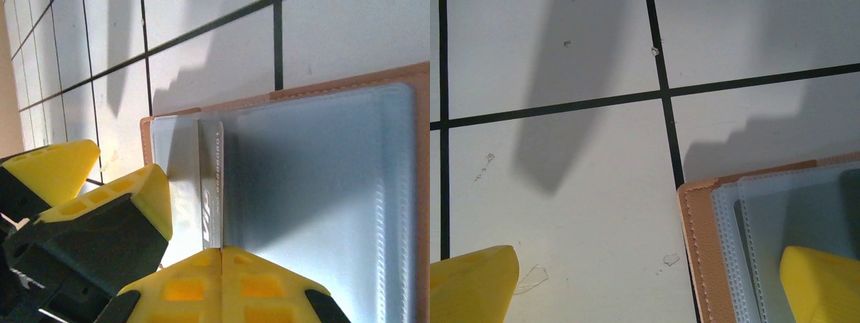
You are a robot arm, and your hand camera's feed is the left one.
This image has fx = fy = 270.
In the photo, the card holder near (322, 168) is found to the right of the gripper.
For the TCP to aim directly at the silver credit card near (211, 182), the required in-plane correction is 0.1 inches left and 0.4 inches up.
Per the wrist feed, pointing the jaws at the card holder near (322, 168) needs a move up.
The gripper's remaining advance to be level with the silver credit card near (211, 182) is 1.5 inches.
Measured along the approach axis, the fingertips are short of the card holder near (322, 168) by 0.5 inches.
